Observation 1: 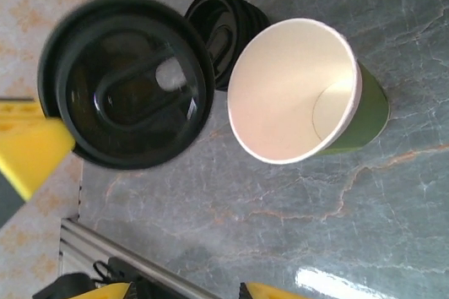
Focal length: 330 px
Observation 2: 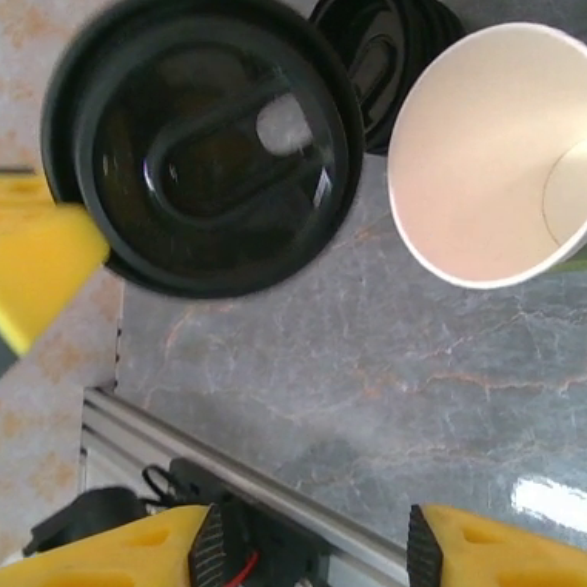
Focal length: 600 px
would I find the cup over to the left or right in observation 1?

Right.

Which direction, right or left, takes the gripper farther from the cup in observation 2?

Left.

